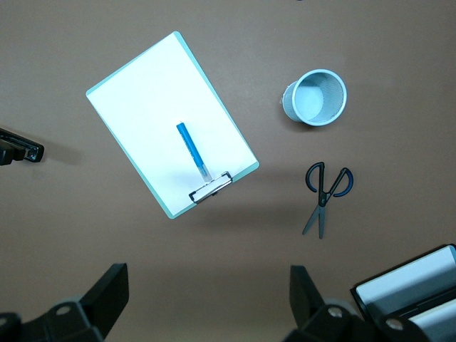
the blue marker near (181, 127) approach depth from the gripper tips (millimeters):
390
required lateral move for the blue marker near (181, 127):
left
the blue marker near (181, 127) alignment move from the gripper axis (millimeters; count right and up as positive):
[-80, 102]
